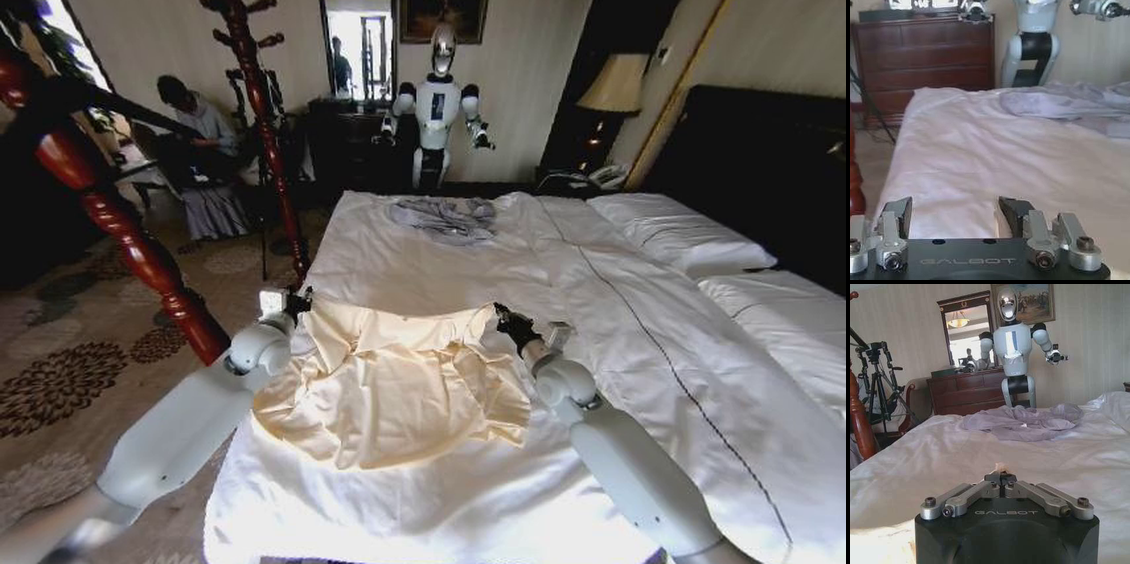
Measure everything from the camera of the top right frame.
Input: Depth to the dark dresser at (x=923, y=57), please.
Output: 286 cm, roughly.
Input: Guess how far the surface at (x=865, y=177) is from the lens.
Output: Depth: 210 cm.
Input: Estimate, in the real 3D scene, the distance from the surface at (x=1038, y=136) to the dark dresser at (x=923, y=57).
Output: ~209 cm
Input: Can you tell if the surface at (x=936, y=64) is more than 140 cm away from the camera? (yes/no)
Output: yes
Input: How much distance separates the camera from the surface at (x=1087, y=194)?
Output: Close to 71 cm.
Input: Between the surface at (x=1038, y=136) and the surface at (x=869, y=74), what's closest to the camera?
Output: The nearer one is the surface at (x=1038, y=136).
Input: Depth reading at the surface at (x=1069, y=54)?
Output: 352 cm, roughly.
